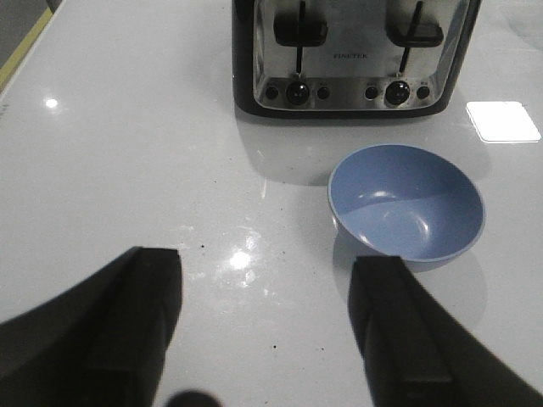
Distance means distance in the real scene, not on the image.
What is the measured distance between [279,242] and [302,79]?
0.632 ft

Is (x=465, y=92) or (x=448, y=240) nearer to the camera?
(x=448, y=240)

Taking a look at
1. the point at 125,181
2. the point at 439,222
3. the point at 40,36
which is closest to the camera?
the point at 439,222

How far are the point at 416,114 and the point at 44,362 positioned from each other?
49.3 cm

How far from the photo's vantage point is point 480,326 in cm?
34.9

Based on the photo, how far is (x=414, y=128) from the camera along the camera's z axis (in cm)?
51.5

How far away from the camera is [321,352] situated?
334 mm

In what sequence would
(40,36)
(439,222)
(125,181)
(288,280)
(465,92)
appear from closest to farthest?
(288,280), (439,222), (125,181), (465,92), (40,36)

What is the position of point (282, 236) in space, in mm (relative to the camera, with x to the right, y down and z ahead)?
(10, 51, 407)

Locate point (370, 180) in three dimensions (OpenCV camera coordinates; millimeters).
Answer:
(100, -5, 426)

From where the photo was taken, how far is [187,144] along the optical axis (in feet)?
1.620

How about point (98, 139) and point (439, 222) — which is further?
point (98, 139)

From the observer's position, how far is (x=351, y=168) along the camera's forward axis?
409mm

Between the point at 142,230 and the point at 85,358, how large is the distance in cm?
34.8

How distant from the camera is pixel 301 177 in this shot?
460 mm

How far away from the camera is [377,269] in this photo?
104 mm

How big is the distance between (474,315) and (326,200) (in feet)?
0.558

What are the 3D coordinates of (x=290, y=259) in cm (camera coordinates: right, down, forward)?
(1.7, 7.0, 39.1)

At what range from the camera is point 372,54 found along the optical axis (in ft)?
1.482

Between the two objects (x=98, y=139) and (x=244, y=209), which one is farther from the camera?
(x=98, y=139)

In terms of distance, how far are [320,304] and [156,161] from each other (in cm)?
24.5

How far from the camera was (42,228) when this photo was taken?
0.413m

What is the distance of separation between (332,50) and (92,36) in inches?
16.27
